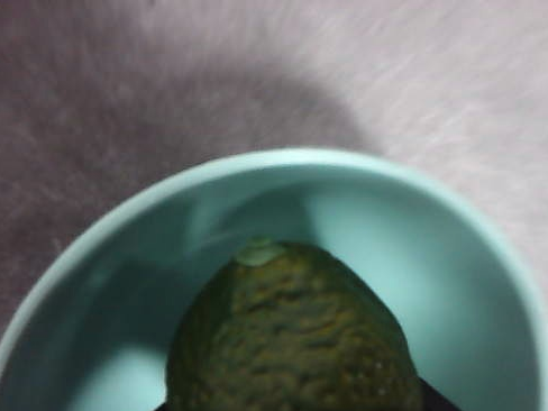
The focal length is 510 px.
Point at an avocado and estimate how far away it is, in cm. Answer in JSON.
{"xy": [295, 409], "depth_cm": 7.4}
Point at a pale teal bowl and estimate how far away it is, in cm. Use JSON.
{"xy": [79, 364], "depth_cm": 11.8}
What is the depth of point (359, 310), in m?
0.08
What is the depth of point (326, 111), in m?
0.15
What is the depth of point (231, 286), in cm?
8.3
